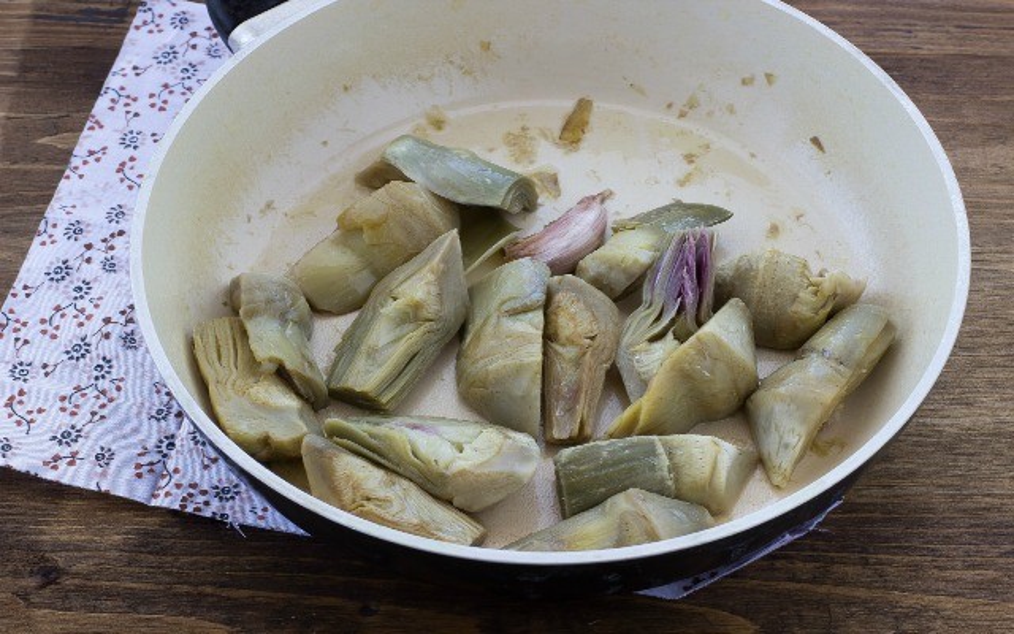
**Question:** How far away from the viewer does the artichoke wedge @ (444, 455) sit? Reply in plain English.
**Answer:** Maybe 54.2 centimeters.

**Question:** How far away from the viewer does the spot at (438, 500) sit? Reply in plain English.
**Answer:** Maybe 54.4 centimeters.

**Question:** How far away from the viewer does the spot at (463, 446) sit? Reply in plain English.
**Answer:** Maybe 54.6 centimeters.

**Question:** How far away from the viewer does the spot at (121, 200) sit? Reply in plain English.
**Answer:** Maybe 66.5 centimeters.

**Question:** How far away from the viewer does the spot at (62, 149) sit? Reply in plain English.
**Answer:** Maybe 68.3 centimeters.

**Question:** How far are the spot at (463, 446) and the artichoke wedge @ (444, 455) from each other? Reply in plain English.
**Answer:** Just about 0.7 centimeters.

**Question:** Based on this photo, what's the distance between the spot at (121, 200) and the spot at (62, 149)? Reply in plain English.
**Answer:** Roughly 3.6 centimeters.

